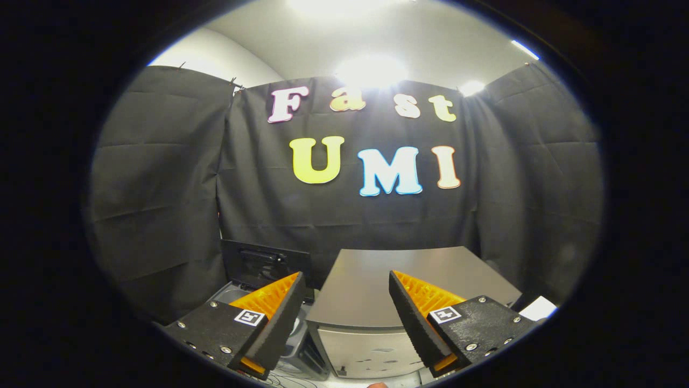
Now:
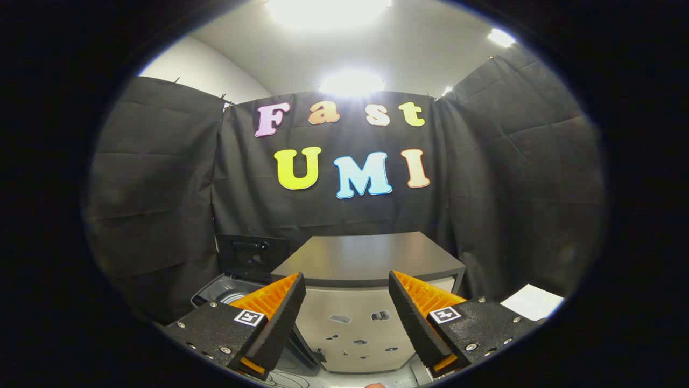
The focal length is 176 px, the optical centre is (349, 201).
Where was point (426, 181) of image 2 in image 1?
[457, 182]
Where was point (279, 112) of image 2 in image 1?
[296, 96]
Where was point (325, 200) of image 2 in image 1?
[347, 197]
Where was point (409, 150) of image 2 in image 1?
[441, 146]
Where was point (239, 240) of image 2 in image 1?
[248, 248]
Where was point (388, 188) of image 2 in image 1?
[418, 188]
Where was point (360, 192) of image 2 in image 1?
[387, 190]
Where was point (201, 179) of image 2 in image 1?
[205, 169]
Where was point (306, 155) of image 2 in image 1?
[326, 145]
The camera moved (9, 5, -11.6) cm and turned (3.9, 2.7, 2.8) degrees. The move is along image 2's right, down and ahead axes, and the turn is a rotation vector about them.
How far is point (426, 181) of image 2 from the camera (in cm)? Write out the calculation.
Match in image 1: (457, 182)
Lens distortion: too large to triangulate
Estimated depth ≈ 105.0 cm
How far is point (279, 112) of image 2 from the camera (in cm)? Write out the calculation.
Match in image 1: (296, 96)
Lens distortion: too large to triangulate
Estimated depth ≈ 109.9 cm
